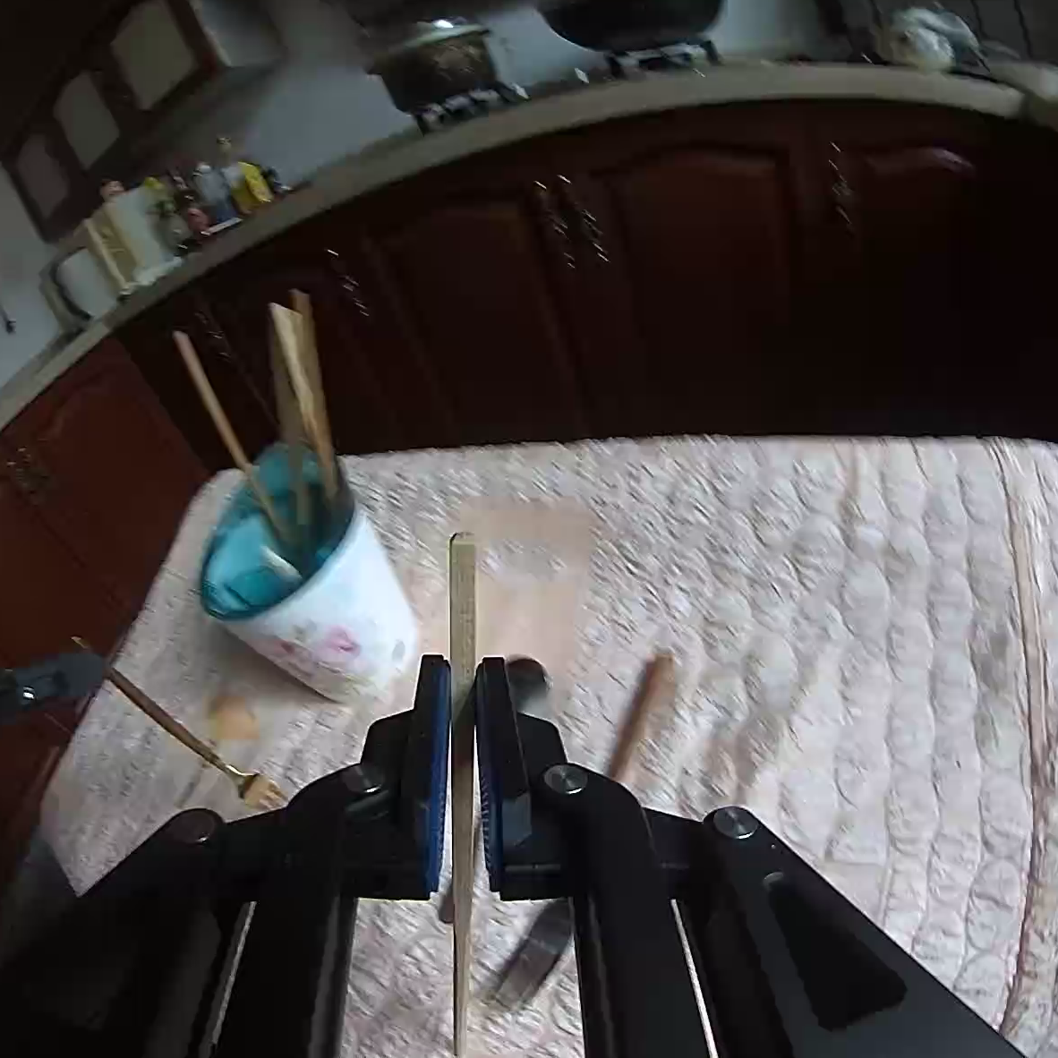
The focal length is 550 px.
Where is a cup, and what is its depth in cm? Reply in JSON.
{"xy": [313, 599], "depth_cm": 29.8}
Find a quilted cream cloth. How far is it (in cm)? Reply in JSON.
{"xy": [900, 631], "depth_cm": 23.2}
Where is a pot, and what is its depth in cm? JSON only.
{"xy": [438, 62], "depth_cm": 71.9}
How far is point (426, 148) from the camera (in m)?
0.70
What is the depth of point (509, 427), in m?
1.09
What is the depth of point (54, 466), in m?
1.10
